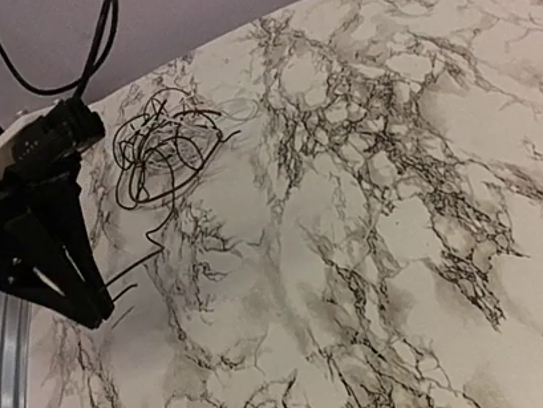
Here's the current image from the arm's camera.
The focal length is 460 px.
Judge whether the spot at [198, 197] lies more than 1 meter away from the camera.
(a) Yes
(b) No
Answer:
b
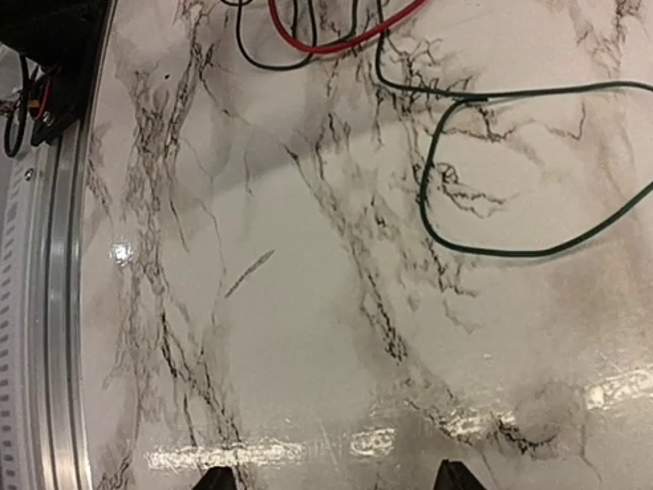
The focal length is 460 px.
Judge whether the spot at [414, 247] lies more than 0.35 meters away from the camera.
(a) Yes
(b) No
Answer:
b
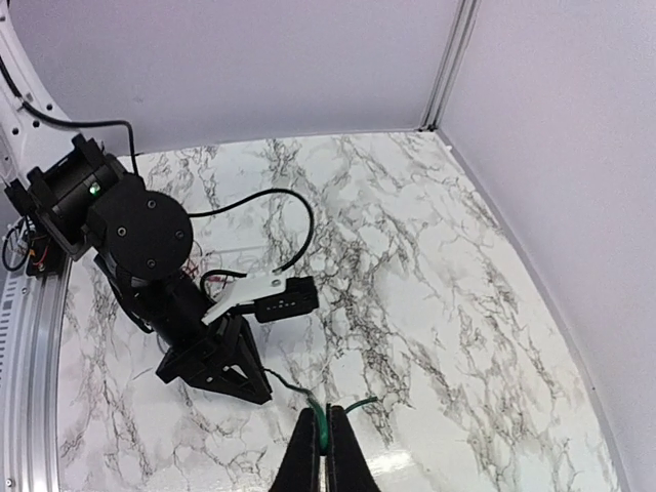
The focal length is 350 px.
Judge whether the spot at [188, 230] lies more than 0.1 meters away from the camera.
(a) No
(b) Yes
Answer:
b
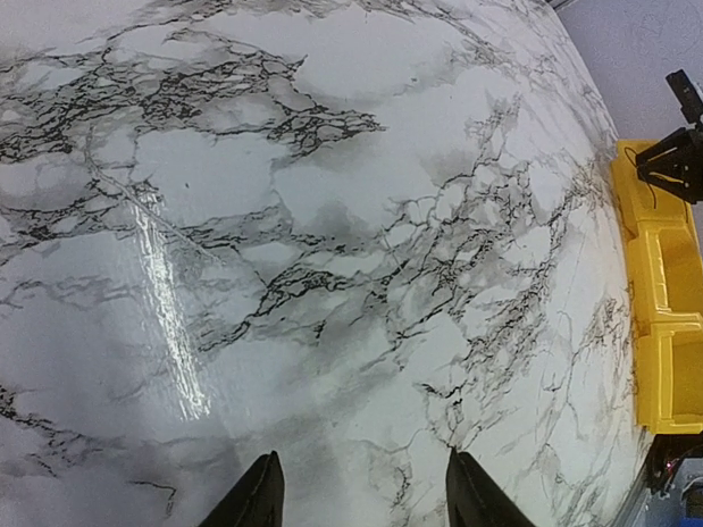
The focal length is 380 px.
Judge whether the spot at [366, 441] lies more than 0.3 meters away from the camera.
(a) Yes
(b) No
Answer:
b
